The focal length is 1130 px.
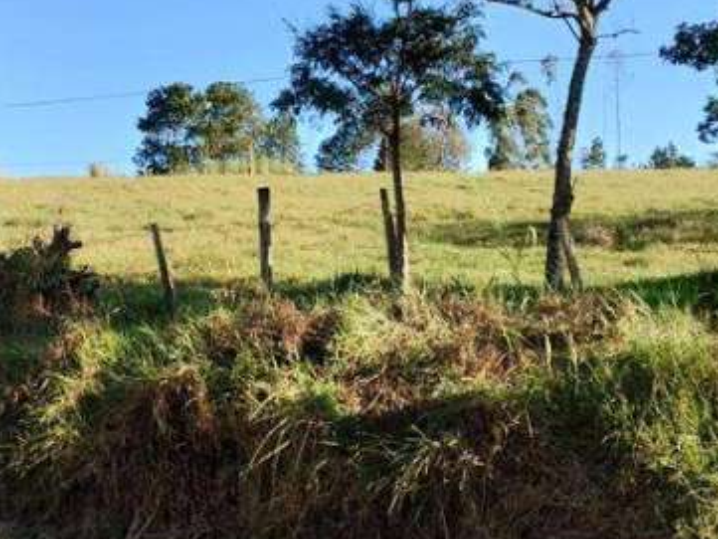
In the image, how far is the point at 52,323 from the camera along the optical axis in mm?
10136

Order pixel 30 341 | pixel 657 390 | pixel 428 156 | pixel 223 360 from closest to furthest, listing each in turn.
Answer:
1. pixel 657 390
2. pixel 223 360
3. pixel 30 341
4. pixel 428 156

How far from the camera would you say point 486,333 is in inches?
285

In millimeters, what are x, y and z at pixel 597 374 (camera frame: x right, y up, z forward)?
(1325, -584, 6349)

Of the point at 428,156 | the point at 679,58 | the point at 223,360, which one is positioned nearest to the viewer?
the point at 223,360

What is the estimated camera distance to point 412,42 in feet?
42.5

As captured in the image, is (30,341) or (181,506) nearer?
(181,506)

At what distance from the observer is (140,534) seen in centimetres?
669

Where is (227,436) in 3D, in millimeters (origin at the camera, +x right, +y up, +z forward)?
(-799, -1015, 6866)

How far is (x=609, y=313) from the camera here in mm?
7413

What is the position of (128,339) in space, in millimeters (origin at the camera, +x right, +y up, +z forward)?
(-1593, -480, 7753)

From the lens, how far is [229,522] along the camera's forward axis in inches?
261

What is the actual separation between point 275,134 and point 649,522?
2780 inches

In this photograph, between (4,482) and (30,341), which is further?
(30,341)

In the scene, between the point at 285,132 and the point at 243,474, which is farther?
the point at 285,132

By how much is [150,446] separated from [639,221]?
18.5 meters

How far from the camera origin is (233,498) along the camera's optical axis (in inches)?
265

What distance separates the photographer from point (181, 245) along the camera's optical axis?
727 inches

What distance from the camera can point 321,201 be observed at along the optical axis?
2829cm

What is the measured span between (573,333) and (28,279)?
20.6 feet

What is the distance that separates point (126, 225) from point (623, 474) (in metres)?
18.6

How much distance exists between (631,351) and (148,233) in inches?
631

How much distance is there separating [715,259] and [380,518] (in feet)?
42.2
